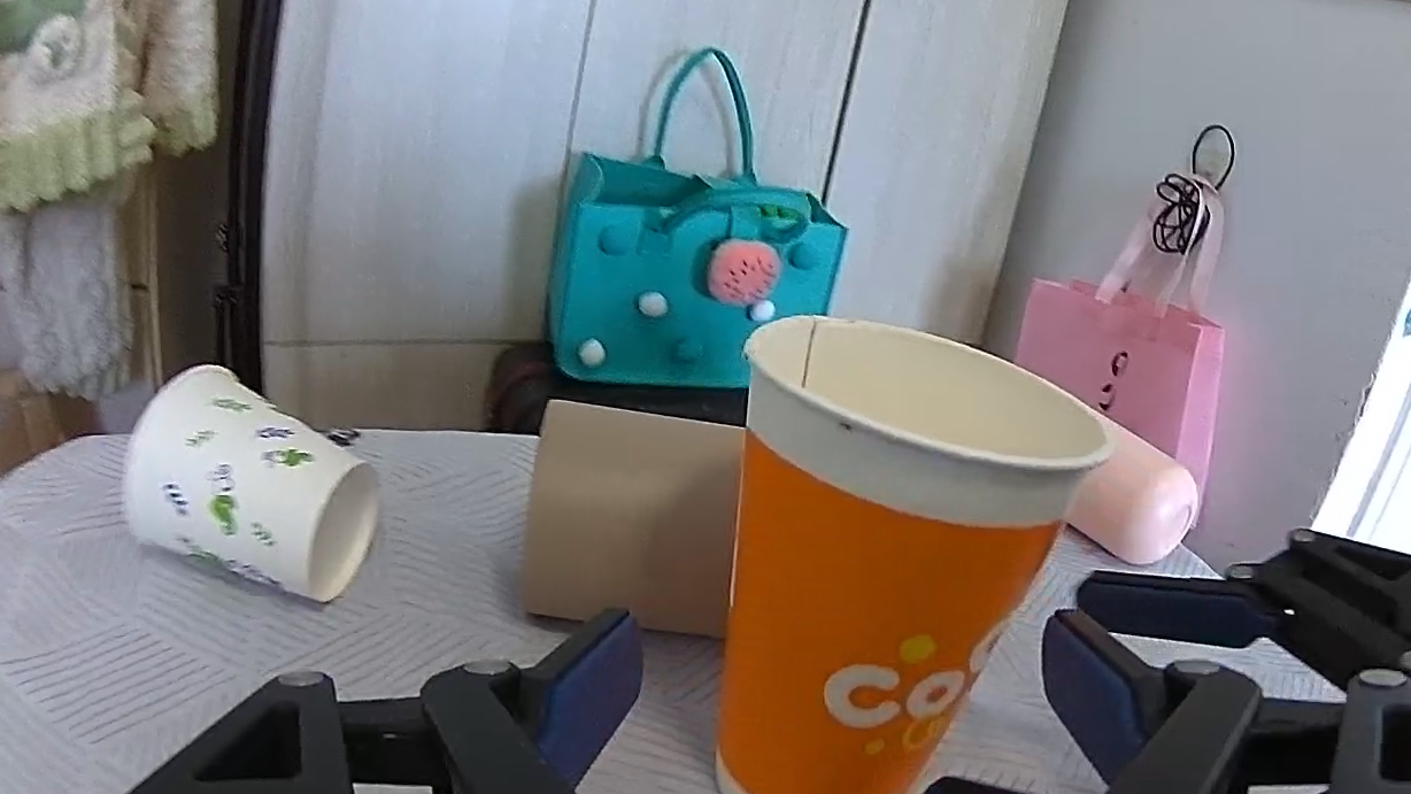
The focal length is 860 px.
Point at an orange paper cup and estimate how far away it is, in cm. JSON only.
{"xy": [909, 478], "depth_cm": 17.1}
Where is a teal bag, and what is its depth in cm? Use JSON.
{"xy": [672, 266], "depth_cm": 83.3}
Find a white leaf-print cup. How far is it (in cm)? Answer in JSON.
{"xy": [232, 484], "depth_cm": 22.9}
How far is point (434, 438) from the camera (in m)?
0.377
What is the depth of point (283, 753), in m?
0.079
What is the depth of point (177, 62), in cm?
58.9
